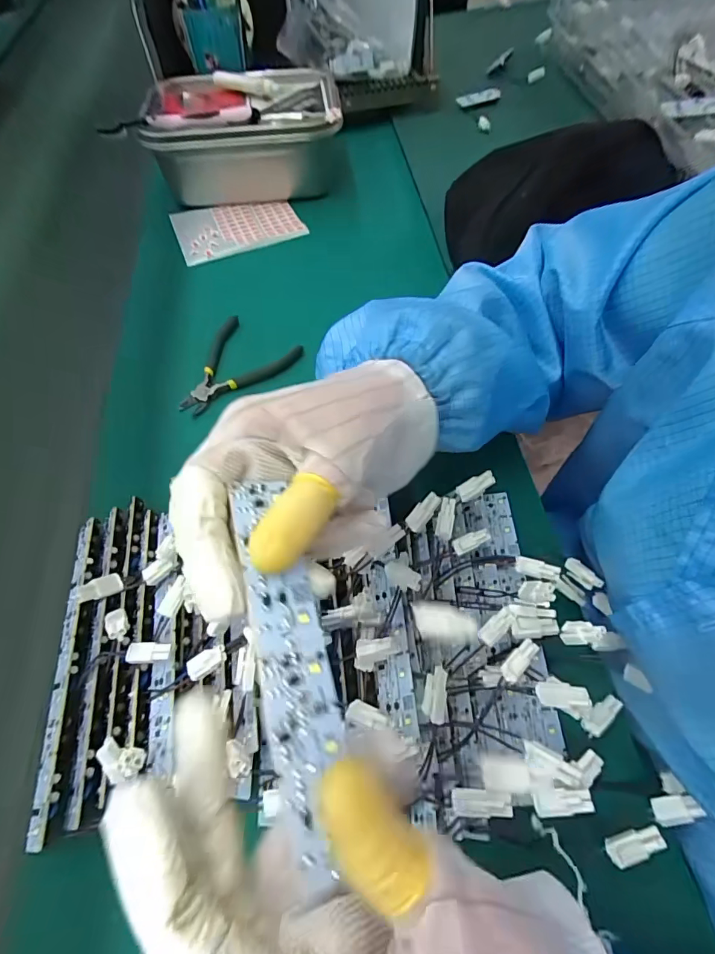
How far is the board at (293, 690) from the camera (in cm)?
15.2
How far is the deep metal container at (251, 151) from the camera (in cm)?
57.5
